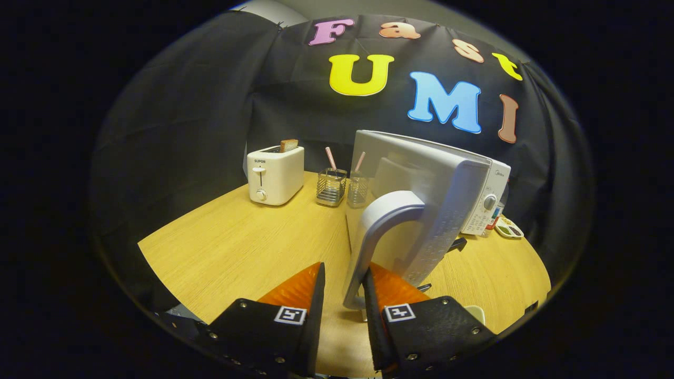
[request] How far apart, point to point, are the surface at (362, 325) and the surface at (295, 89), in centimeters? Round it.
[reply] 100 cm.
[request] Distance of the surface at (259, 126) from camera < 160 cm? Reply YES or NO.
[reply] YES.
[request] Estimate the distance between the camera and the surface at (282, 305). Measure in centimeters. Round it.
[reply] 8 cm.
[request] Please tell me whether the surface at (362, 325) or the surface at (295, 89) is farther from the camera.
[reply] The surface at (295, 89).
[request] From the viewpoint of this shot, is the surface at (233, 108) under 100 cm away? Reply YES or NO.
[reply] YES.
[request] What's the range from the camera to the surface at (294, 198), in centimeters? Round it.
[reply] 54 cm.
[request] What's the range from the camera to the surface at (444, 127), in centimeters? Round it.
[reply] 59 cm.
